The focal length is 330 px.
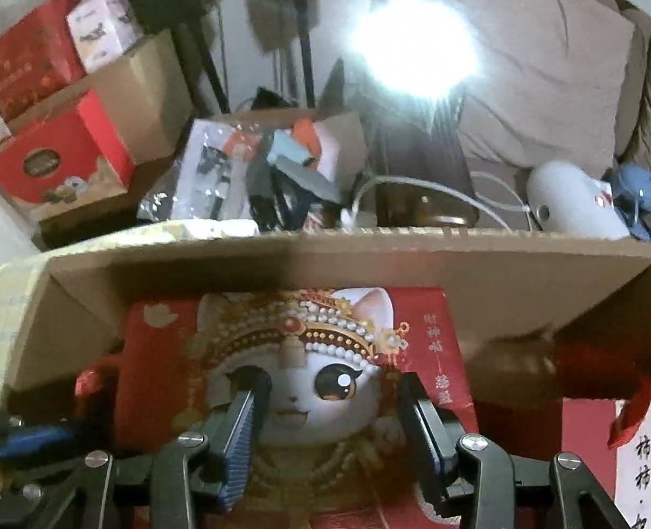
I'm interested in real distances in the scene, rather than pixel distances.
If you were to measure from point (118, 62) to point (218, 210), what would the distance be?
0.385 meters

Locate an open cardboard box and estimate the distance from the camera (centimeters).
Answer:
[340, 252], 13.7 centimeters

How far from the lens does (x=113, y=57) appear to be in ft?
1.564

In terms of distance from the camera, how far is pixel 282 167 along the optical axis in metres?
0.517

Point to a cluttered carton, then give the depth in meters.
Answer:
(276, 160), 0.522 meters

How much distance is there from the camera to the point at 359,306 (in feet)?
0.472

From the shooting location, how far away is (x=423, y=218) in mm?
329

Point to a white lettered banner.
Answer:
(648, 446)

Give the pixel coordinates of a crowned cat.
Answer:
(319,365)

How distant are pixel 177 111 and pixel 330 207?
18.92 inches

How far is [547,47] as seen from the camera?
46.8cm

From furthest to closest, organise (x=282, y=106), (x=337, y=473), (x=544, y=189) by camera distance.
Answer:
(x=282, y=106) → (x=544, y=189) → (x=337, y=473)

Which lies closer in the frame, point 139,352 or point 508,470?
point 508,470

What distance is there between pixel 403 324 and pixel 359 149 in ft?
1.800

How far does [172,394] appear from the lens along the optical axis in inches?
4.59

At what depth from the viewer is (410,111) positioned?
15.76 inches

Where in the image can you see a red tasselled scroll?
[610, 365]

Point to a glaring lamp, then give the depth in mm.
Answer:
(410,47), 352 mm

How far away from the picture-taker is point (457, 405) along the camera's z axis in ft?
0.368

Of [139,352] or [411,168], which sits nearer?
[139,352]

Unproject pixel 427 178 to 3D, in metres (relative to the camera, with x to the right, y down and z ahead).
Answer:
(0.118, -0.102, 0.367)

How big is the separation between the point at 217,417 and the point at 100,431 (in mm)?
71

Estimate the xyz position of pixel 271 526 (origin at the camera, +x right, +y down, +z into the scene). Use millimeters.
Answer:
(-19, 90, 88)
